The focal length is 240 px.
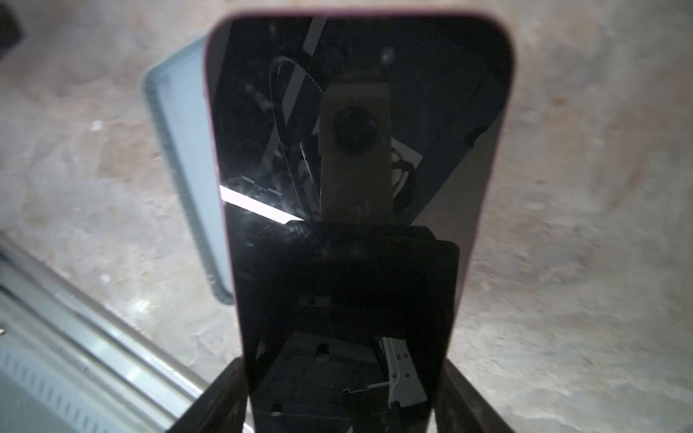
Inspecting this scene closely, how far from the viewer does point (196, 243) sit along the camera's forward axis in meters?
0.175

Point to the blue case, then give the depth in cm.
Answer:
[179,150], 16.4 cm

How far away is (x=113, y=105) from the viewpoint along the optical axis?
0.168 meters

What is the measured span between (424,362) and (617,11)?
164mm

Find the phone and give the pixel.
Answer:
(360, 150)

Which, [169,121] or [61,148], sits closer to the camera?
[169,121]

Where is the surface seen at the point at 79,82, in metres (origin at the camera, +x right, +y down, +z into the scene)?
(-0.178, -0.100, 0.170)

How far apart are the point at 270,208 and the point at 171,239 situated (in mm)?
153

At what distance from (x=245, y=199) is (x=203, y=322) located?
160mm

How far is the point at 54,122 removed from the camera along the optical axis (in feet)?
0.593

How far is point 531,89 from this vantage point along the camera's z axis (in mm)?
119

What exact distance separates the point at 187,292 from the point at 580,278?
0.820 feet

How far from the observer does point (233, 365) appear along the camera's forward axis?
0.087 meters

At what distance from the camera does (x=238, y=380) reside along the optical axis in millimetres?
82

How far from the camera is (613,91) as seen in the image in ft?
0.370

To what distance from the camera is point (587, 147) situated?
119 millimetres

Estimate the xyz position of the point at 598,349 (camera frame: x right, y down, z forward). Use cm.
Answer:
(14.7, 5.9, 13.4)

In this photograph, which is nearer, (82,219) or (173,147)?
(173,147)
